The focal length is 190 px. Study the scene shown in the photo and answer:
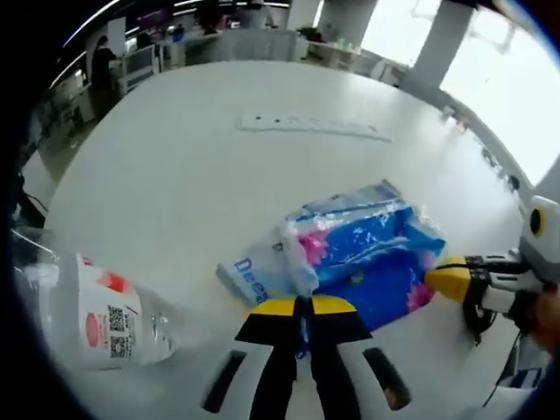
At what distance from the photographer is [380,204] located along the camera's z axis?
0.156 m

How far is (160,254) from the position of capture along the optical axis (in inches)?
5.98

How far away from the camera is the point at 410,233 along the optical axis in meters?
0.137

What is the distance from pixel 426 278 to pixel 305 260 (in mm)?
118

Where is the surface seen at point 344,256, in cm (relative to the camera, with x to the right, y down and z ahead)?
(4.7, 3.4, 12.9)

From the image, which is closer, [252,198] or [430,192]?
[252,198]

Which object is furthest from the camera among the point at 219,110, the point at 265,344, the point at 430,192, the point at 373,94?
the point at 373,94

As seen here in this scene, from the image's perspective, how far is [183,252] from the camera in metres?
0.157

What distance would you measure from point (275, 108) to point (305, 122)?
0.071 m

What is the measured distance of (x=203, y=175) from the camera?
0.211 metres

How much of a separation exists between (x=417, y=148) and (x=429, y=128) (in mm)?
261

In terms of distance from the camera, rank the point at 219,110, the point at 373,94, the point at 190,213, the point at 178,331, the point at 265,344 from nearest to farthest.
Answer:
the point at 265,344, the point at 178,331, the point at 190,213, the point at 219,110, the point at 373,94

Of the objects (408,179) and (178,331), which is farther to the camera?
(408,179)

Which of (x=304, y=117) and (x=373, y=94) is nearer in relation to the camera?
(x=304, y=117)

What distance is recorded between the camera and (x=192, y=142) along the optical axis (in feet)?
0.809

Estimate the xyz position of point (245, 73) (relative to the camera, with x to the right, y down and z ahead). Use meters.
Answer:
(-0.118, -0.428, 0.469)

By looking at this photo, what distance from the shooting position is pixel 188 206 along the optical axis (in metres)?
0.185

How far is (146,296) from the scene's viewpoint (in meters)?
0.127

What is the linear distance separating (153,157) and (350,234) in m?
0.275

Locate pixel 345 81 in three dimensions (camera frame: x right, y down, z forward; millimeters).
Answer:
(223, -468, 536)

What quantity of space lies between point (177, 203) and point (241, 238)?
0.086m

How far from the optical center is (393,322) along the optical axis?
0.132m

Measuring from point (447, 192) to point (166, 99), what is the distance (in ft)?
2.164
